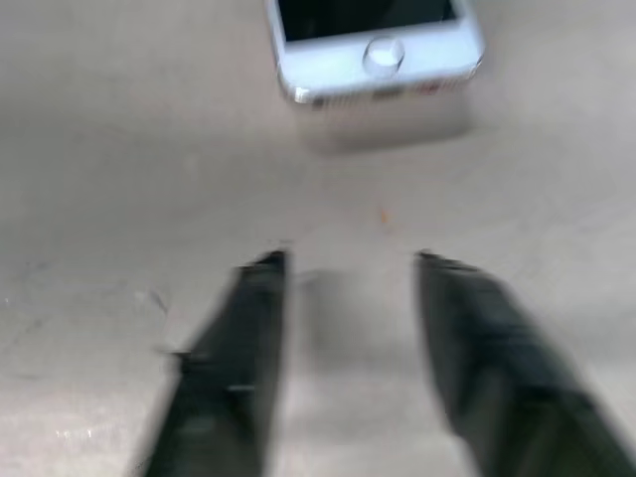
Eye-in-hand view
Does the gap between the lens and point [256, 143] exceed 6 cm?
Yes
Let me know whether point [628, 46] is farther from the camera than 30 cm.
No
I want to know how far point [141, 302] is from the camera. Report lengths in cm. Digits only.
11.4
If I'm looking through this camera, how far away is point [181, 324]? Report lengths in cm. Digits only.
11.3
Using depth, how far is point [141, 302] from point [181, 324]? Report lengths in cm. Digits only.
1.3
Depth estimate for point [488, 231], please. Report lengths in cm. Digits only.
12.1
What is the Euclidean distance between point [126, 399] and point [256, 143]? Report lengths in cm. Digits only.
8.4
